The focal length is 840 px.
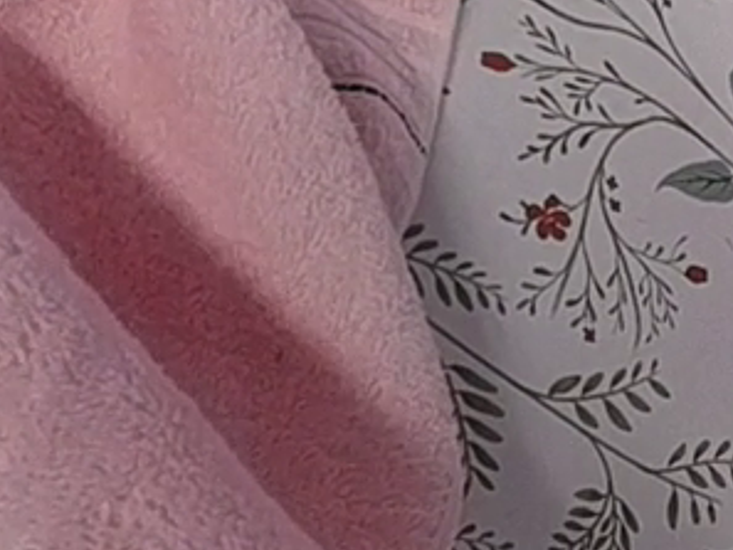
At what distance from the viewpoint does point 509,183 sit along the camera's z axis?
0.220 metres

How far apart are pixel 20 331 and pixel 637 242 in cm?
16.9

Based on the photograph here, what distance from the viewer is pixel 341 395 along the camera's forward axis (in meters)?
0.159

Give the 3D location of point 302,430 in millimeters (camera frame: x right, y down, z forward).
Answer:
(-12, 30, 159)

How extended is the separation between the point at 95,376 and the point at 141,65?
0.227 feet

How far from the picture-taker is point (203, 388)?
0.519ft

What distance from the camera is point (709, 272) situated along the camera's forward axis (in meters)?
0.234

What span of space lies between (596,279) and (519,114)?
5.0cm

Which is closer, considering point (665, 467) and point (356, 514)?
point (356, 514)

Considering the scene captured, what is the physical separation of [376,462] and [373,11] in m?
0.124

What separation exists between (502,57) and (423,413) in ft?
0.380

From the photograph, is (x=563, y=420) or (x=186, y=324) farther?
(x=563, y=420)

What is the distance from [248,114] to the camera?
0.158m

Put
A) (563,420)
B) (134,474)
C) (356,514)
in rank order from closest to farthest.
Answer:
(134,474) → (356,514) → (563,420)

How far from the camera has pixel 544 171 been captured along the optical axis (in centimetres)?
22.4

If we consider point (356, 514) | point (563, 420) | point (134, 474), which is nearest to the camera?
point (134, 474)

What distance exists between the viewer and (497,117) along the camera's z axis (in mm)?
224

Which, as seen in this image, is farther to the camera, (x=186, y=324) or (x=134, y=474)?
(x=186, y=324)

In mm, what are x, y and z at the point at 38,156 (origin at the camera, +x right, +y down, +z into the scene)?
(-66, -25, 161)

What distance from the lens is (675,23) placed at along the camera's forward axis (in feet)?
0.848

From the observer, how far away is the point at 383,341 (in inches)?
6.32

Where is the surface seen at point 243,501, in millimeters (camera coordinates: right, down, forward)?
(-19, 33, 121)

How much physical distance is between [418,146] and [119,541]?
130 millimetres
